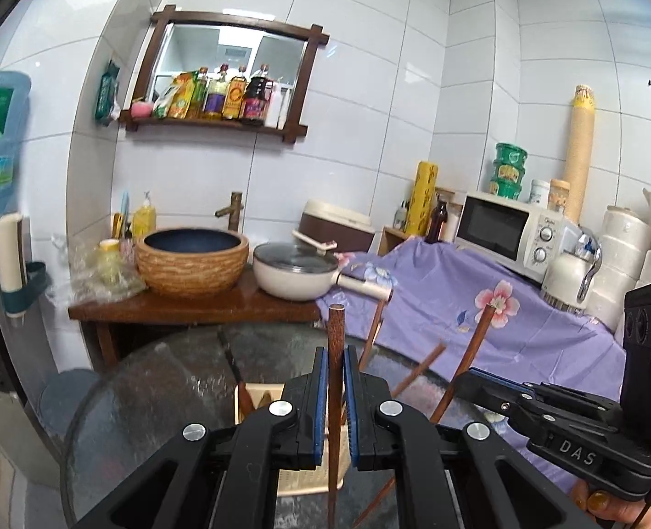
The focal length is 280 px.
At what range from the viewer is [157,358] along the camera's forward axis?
1.604ft

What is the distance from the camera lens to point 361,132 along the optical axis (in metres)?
1.19

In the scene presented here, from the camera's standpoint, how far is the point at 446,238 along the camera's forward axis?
3.645 ft

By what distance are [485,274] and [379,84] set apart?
977 millimetres

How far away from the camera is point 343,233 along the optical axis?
3.411 ft

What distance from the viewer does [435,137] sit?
4.257 ft

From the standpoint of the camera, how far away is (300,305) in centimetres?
84.9

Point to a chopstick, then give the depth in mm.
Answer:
[336, 386], 119 mm

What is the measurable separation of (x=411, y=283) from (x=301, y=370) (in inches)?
22.74

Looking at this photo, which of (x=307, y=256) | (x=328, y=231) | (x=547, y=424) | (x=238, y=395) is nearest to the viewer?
(x=547, y=424)

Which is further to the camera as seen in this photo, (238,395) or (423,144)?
(423,144)

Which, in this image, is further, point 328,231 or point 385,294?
point 328,231

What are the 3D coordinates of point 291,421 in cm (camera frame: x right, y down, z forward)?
(-1.0, 4.6, 7.3)

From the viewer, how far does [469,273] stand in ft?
2.97

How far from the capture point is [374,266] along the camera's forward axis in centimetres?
93.8

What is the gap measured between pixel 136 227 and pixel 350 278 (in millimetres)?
812

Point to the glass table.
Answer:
[154, 409]

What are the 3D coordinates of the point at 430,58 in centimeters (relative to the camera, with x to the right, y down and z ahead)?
(54.8, -113.7, 115.1)

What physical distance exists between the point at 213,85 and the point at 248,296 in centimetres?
78.7
